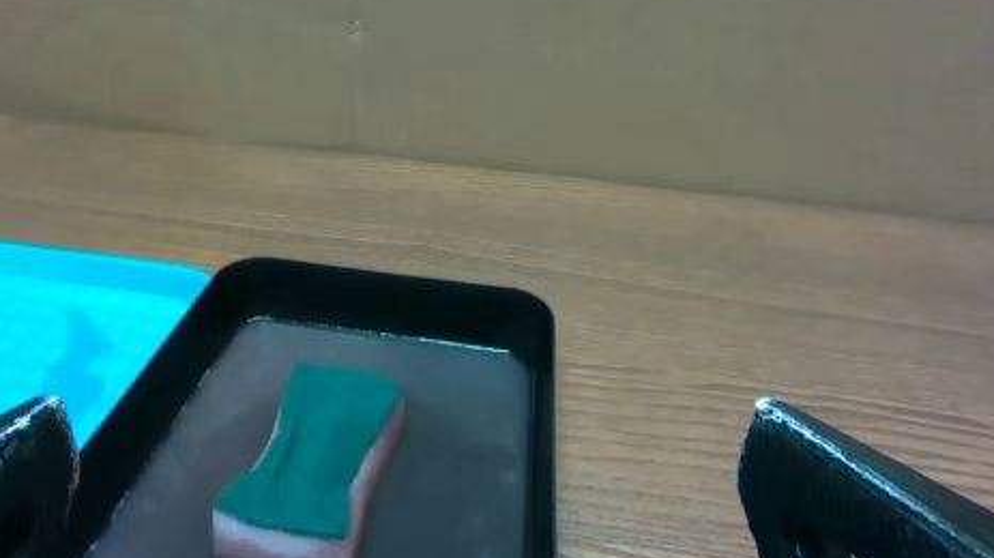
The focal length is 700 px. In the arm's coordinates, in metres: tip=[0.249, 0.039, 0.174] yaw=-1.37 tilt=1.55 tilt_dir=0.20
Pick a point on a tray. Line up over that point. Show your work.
Tray: at (456, 335)
Spot straight below the gripper: below the image
Offset right in the image ≈ 0.035 m
Offset up in the image ≈ 0.248 m
Image right, in the arm's axes = (cos(yaw), sin(yaw)) = (cos(-1.37), sin(-1.37)) = (0.199, -0.980)
Image up, in the arm's axes = (-sin(yaw), cos(yaw)) = (0.980, 0.199)
Move = offset right * image right + offset up * image up = 0.035 * (0.199, -0.980) + 0.248 * (0.980, 0.199) = (0.250, 0.015) m
New position = tip + move = (0.249, 0.039) + (0.250, 0.015) = (0.499, 0.054) m
Length of the move = sqrt(0.250^2 + 0.015^2) = 0.250 m
Lined up to begin with (within 0.02 m)? 0.250 >= 0.02, so no
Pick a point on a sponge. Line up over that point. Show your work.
Sponge: at (293, 505)
Spot straight below the gripper: below the image
Offset right in the image ≈ -0.037 m
Offset up in the image ≈ 0.114 m
Image right, in the arm's axes = (cos(yaw), sin(yaw)) = (cos(-1.37), sin(-1.37)) = (0.199, -0.980)
Image up, in the arm's axes = (-sin(yaw), cos(yaw)) = (0.980, 0.199)
Move = offset right * image right + offset up * image up = -0.037 * (0.199, -0.980) + 0.114 * (0.980, 0.199) = (0.104, 0.059) m
New position = tip + move = (0.249, 0.039) + (0.104, 0.059) = (0.353, 0.098) m
Length of the move = sqrt(0.104^2 + 0.059^2) = 0.120 m
Lined up to begin with (within 0.02 m)? 0.120 >= 0.02, so no
